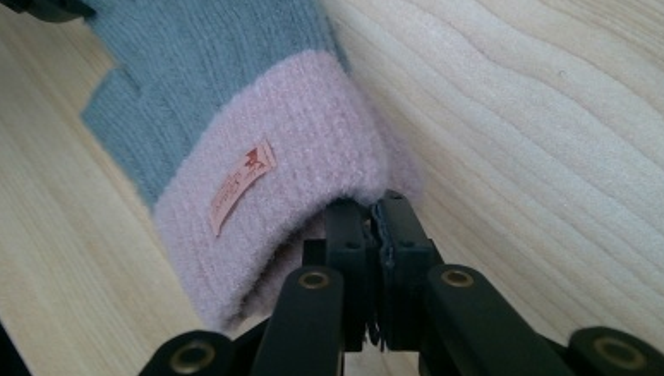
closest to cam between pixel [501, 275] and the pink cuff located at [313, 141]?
pink cuff located at [313, 141]
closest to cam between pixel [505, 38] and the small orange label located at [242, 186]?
small orange label located at [242, 186]
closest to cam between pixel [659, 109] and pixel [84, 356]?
pixel [659, 109]
